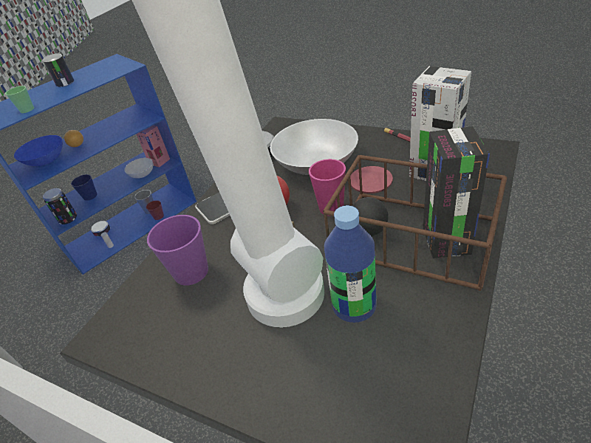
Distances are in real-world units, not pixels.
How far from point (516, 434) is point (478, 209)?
95.0 cm

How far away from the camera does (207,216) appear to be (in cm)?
85.5

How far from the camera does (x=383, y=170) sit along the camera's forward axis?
0.891 m

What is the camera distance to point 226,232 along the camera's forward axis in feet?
2.703

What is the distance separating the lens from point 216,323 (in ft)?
2.205

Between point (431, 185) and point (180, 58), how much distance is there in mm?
419

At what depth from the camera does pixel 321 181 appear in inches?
29.72

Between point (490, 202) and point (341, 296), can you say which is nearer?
point (341, 296)

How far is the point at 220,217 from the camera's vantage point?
84.8 cm

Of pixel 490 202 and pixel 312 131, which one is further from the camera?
pixel 312 131

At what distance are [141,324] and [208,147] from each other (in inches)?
14.37

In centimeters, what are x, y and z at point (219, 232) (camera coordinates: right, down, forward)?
(-14.2, 2.0, 82.8)

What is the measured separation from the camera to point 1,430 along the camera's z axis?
1.488 m

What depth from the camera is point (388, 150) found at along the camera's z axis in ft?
3.118

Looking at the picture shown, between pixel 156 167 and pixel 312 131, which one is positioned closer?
pixel 312 131

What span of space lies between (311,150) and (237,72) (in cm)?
56.7

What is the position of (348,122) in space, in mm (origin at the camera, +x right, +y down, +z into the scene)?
(322, -605, 2681)
